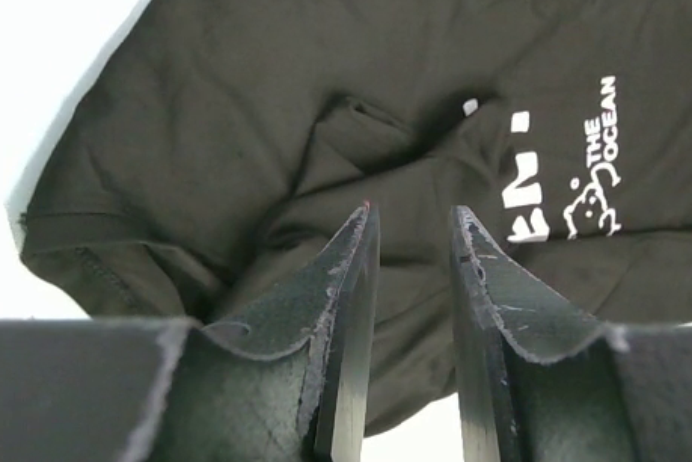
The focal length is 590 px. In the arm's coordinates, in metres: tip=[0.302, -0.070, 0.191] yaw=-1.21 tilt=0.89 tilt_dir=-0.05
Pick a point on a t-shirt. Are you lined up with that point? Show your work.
T-shirt: pixel (383, 40)
Going straight down, the gripper lands at: (263, 157)
Gap right in the image ≈ 0.069 m
Gap up in the image ≈ 0.063 m
Image right, in the arm's axes = (cos(yaw), sin(yaw)) = (cos(-1.21), sin(-1.21)) = (0.353, -0.936)
Image up, in the arm's axes = (-sin(yaw), cos(yaw)) = (0.936, 0.353)
Move = gap right * image right + gap up * image up = 0.069 * (0.353, -0.936) + 0.063 * (0.936, 0.353) = (0.083, -0.042) m
New position = tip + move = (0.302, -0.070) + (0.083, -0.042) = (0.385, -0.112) m
Length of the move = sqrt(0.083^2 + (-0.042)^2) = 0.093 m
Lined up (within 0.02 m)? 0.093 >= 0.02, so no
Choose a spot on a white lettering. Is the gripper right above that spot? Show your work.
White lettering: pixel (597, 169)
Going straight down, the gripper lands at: (263, 157)
Gap right in the image ≈ 0.236 m
Gap up in the image ≈ -0.022 m
Image right, in the arm's axes = (cos(yaw), sin(yaw)) = (cos(-1.21), sin(-1.21)) = (0.353, -0.936)
Image up, in the arm's axes = (-sin(yaw), cos(yaw)) = (0.936, 0.353)
Move = gap right * image right + gap up * image up = 0.236 * (0.353, -0.936) + (-0.022) * (0.936, 0.353) = (0.063, -0.229) m
New position = tip + move = (0.302, -0.070) + (0.063, -0.229) = (0.365, -0.299) m
Length of the move = sqrt(0.063^2 + (-0.229)^2) = 0.238 m
Lined up (within 0.02 m)? 0.238 >= 0.02, so no
